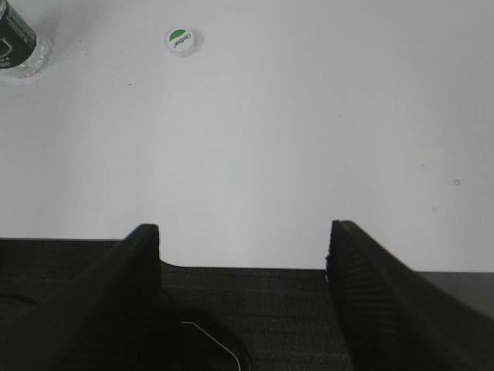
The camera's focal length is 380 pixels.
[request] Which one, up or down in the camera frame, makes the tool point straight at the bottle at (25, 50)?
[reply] Up.
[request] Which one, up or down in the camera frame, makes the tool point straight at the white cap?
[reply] Up.
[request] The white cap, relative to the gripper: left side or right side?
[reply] Left.
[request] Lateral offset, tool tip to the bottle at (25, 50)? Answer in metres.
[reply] Left: 0.216 meters.
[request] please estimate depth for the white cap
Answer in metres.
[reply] 0.428 meters.
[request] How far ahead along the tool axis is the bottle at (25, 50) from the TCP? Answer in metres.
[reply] 0.308 meters.
